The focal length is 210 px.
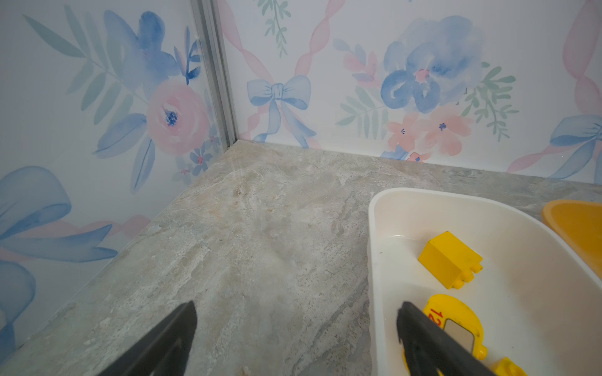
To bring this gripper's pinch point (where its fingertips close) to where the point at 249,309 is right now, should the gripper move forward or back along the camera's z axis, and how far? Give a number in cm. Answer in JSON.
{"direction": "forward", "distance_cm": 11.1}

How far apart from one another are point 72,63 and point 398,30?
1.474 feet

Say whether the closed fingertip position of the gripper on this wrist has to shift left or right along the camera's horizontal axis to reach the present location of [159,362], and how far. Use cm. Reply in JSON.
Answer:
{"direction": "left", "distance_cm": 4.5}

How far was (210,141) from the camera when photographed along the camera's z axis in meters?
0.482

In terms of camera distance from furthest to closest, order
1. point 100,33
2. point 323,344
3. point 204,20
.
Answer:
point 204,20
point 100,33
point 323,344

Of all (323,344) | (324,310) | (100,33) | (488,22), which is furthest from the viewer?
(488,22)

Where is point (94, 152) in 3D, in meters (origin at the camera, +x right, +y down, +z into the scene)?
(-0.255, -0.048, 0.266)

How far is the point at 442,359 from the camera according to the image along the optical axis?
0.066m

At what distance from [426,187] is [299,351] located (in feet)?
1.003

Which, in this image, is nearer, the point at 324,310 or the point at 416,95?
the point at 324,310

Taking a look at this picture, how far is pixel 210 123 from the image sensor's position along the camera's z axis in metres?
0.472

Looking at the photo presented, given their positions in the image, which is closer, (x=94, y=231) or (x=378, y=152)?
(x=94, y=231)

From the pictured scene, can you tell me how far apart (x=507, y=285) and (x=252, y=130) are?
499mm

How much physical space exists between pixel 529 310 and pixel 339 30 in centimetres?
43.2

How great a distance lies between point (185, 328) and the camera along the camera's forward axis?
0.278 ft

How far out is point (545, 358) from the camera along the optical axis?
0.170 meters

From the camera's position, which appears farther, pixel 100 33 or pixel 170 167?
pixel 170 167

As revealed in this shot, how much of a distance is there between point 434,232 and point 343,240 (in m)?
0.109

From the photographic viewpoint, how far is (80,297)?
215mm

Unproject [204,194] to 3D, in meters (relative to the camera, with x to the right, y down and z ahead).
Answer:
(-0.147, 0.003, 0.340)

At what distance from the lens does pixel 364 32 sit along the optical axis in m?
0.362

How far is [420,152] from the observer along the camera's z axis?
436 millimetres

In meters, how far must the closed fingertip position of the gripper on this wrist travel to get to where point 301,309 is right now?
0.124

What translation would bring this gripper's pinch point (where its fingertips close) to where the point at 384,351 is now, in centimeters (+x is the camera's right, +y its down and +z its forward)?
(5.2, 3.5, 2.7)

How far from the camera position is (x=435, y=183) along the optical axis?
0.359 m

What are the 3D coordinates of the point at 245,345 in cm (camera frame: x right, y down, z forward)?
(-4.4, 12.4, 18.3)

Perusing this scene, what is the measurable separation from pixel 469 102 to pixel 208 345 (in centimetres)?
50.7
